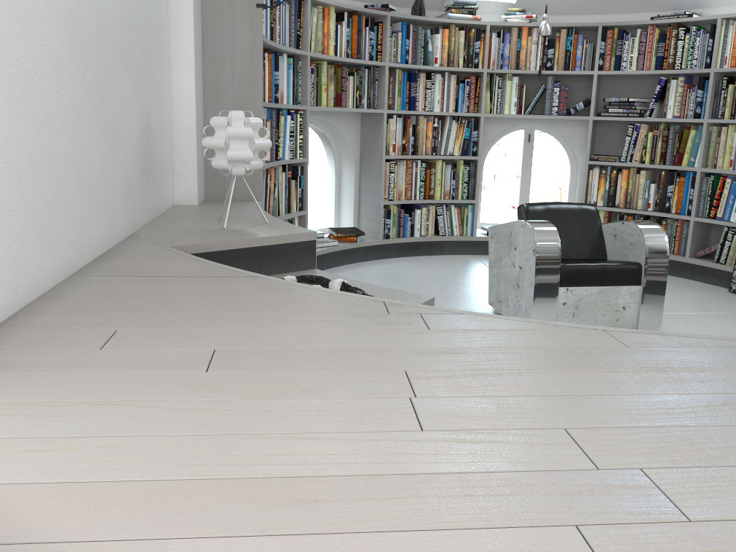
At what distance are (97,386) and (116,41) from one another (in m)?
1.71

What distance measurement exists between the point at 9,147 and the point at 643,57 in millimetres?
5084

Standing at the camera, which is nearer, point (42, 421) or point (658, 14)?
point (42, 421)

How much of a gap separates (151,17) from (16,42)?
1.53 m

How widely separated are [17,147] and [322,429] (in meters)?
1.13

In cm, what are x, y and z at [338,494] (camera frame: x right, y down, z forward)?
(-4, 30, 89)

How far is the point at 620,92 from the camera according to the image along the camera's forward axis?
5674 mm

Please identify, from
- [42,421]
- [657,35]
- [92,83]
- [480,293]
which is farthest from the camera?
[657,35]

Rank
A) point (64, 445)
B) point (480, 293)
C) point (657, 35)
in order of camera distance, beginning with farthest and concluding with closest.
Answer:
point (657, 35) > point (480, 293) > point (64, 445)

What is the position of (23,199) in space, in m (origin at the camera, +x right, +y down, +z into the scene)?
(-0.89, -0.20, 1.66)

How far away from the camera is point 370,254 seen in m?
5.57

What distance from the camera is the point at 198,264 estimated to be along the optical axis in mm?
2200

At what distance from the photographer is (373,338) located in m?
1.52

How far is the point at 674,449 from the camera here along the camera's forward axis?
1.04m

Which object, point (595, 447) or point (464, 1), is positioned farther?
point (464, 1)

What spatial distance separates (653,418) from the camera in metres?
1.15

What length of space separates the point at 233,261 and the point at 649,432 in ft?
6.27

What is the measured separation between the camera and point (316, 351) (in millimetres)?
1424

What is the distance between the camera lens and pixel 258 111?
12.4 ft

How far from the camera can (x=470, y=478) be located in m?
0.94

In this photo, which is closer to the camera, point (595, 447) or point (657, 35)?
point (595, 447)

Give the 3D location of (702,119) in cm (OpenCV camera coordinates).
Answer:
(262, -123, 502)

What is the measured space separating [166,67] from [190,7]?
35 centimetres
